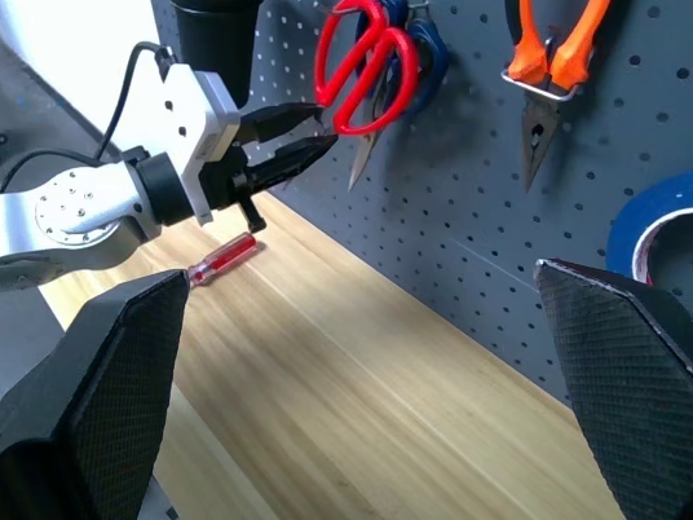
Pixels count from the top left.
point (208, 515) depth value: 37 centimetres
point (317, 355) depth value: 48 centimetres
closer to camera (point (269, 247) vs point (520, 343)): point (520, 343)
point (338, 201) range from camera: 55 centimetres
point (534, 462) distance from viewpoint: 40 centimetres
